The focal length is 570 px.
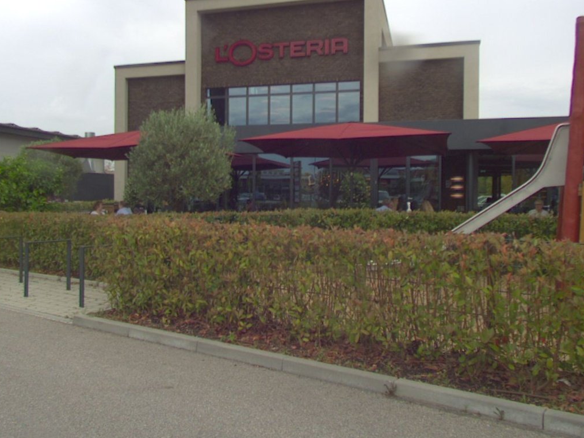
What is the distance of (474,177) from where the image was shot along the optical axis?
21.5m

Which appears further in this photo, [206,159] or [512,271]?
[206,159]

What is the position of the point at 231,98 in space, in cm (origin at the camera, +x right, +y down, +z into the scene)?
(-255, -491, 2376)

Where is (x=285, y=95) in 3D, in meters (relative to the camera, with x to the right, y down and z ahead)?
(-0.28, -4.89, 23.26)

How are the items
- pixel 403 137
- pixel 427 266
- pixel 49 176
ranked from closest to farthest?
1. pixel 427 266
2. pixel 49 176
3. pixel 403 137

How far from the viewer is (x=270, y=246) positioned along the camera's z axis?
17.6 ft

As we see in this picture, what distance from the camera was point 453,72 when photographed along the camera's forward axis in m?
21.7

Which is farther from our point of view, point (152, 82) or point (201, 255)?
point (152, 82)

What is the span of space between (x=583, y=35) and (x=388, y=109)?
16.0m

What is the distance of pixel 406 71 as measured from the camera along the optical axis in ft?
72.5

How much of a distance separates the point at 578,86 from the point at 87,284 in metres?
7.43

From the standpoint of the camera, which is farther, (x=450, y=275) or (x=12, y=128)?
(x=12, y=128)

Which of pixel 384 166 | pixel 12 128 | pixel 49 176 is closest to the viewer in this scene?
pixel 49 176

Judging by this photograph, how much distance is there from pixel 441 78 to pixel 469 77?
0.98m

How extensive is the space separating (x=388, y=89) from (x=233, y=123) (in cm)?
1384

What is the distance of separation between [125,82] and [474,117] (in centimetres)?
1445

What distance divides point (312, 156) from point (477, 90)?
8.12 meters

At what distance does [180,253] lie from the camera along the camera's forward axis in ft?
19.3

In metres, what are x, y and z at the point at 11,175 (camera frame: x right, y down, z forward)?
(-6.41, -0.97, 12.61)

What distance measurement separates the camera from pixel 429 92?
71.9 feet

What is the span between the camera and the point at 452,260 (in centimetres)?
434

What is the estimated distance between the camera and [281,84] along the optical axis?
23.1 meters

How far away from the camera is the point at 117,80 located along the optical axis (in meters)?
24.5
